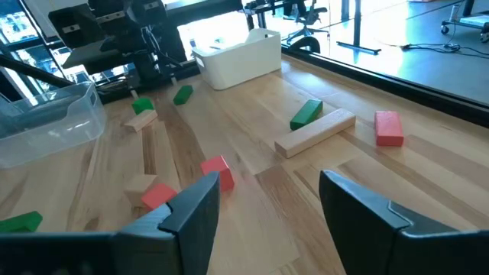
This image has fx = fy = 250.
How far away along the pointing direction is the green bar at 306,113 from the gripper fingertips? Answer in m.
0.274 m

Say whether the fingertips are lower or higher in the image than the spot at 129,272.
higher

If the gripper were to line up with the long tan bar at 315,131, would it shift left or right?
right

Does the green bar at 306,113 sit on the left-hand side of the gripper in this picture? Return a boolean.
false

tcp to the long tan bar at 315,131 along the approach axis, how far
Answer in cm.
22.4 cm

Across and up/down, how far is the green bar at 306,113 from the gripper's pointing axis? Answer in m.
0.077 m to the right; 0.043 m down

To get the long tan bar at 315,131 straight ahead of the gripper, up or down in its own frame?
down

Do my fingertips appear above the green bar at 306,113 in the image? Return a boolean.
false

